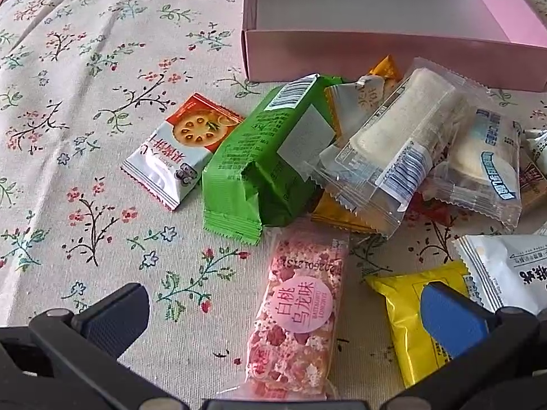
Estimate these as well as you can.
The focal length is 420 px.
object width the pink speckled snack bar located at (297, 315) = 34 millimeters
